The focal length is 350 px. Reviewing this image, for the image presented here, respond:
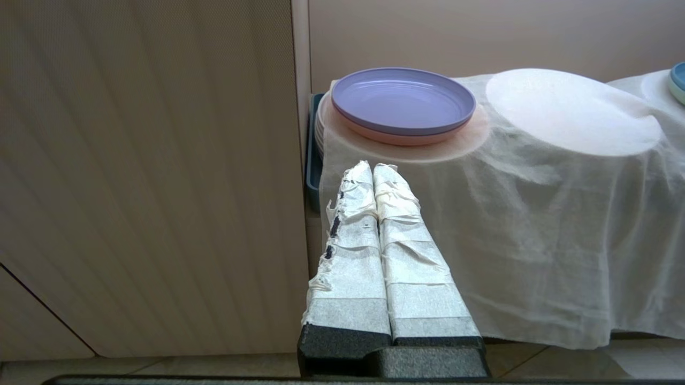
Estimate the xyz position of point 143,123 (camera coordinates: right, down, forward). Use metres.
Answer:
(-0.190, -0.069, 0.330)

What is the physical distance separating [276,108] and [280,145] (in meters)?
0.042

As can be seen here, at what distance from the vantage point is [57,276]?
1.649ft

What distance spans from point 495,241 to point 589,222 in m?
0.136

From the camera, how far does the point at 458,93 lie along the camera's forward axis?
51.9 cm

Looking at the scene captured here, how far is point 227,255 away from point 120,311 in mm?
255

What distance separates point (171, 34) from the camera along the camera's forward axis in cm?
27.6

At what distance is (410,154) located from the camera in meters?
0.430

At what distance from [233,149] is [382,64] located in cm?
45.2

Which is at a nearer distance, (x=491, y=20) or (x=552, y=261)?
(x=552, y=261)

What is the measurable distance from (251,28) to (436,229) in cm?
30.5

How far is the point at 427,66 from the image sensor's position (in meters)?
0.700

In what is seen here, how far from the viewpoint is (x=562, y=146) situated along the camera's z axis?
0.462 meters

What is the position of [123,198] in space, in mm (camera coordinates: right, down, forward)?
(-250, 3, 395)

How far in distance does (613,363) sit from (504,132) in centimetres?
61.9

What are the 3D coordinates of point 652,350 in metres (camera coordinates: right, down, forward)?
(0.670, 0.337, 0.757)

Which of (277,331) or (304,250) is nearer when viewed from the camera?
(304,250)

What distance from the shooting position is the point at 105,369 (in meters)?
0.701

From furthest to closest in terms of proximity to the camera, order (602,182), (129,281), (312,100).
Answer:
(312,100), (129,281), (602,182)

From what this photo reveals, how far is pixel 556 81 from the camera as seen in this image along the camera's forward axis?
23.54 inches

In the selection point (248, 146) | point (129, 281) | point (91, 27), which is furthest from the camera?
point (129, 281)

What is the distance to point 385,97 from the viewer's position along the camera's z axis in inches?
20.95
